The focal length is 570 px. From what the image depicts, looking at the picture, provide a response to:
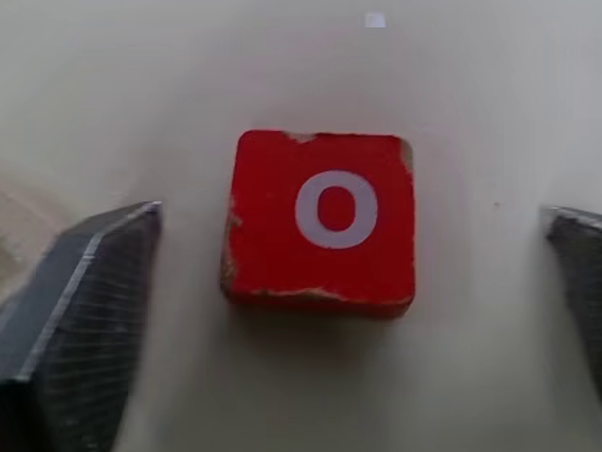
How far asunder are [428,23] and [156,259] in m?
0.077

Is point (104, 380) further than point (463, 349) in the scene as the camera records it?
No

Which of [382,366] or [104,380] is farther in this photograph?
[382,366]

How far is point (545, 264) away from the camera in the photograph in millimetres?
103

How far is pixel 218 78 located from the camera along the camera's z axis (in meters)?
0.117

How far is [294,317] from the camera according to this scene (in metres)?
0.098

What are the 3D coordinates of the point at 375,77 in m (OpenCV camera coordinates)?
(0.015, -0.031, 0.118)

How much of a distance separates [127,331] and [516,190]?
0.074 meters

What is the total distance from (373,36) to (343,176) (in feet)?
0.151

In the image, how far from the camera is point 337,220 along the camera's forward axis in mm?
90

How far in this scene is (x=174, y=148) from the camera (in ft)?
0.360

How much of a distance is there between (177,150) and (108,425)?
0.181 feet

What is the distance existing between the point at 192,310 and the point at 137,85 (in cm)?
5.0

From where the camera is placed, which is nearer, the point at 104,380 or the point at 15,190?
the point at 104,380

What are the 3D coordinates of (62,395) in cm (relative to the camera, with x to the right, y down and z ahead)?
(-2.6, 1.8, 6.1)

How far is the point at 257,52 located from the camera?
12.0 cm

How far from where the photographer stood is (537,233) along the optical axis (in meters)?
0.105

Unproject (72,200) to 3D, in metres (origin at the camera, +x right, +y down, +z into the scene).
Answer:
(-0.043, -0.005, 0.104)

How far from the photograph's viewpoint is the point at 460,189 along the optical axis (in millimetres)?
108

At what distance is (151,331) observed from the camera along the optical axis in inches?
3.77
